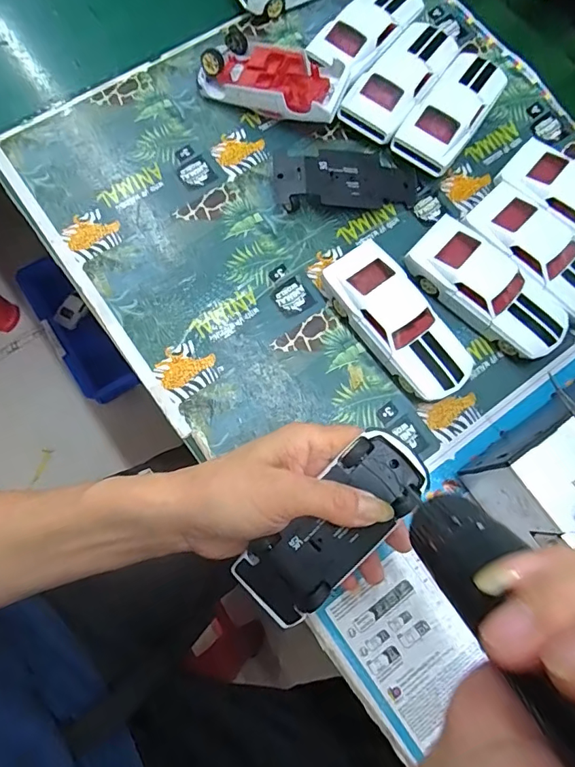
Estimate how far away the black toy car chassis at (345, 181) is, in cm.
38.4
